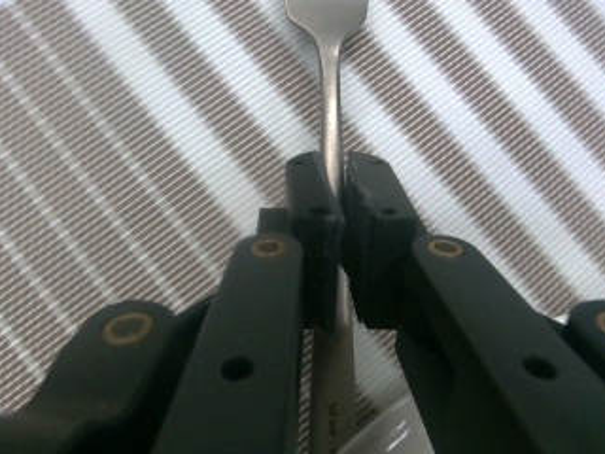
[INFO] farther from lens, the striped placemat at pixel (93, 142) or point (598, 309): the striped placemat at pixel (93, 142)
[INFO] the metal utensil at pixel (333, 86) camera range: 12 cm
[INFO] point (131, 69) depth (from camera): 12 cm
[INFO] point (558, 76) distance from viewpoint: 13 cm
